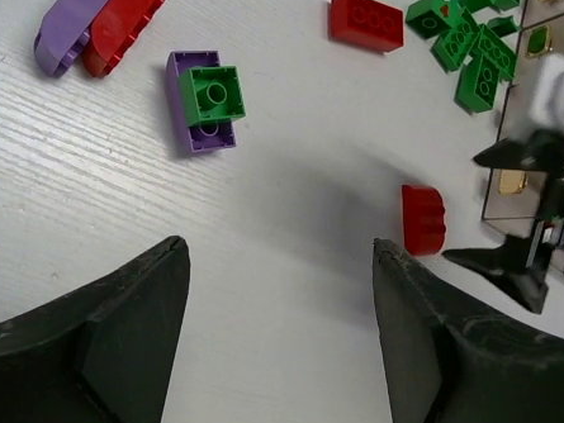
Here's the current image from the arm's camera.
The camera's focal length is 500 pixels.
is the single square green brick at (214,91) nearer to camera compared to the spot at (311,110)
Yes.

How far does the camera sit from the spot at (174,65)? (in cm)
~30.2 centimeters.

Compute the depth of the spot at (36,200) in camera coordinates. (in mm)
~279 millimeters.

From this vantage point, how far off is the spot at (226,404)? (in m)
~0.334 meters.

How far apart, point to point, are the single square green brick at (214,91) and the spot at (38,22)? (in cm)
~10.7 centimeters.

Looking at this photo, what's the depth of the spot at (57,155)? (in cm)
~28.6 centimeters.

